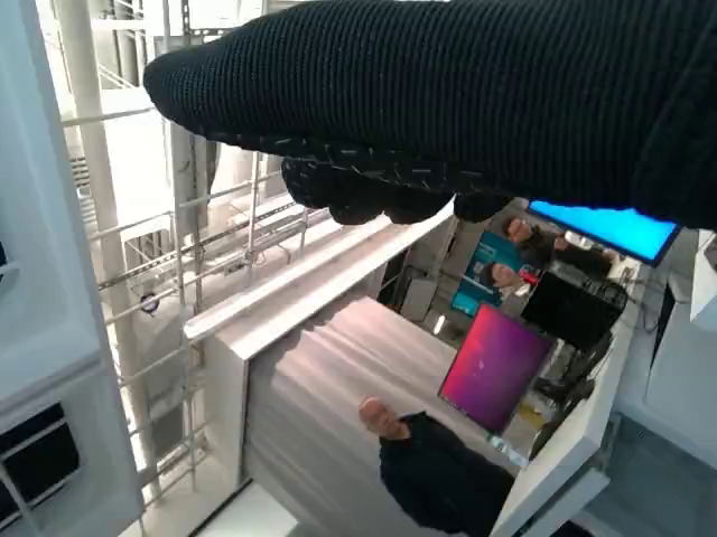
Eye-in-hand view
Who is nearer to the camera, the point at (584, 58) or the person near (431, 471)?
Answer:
the point at (584, 58)
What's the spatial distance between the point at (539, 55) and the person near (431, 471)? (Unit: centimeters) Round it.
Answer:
156 centimeters
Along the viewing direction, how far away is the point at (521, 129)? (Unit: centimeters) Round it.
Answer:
6 centimeters
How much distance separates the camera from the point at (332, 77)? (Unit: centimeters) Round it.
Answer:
7 centimeters
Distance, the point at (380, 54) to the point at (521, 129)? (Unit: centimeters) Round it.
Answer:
2 centimeters
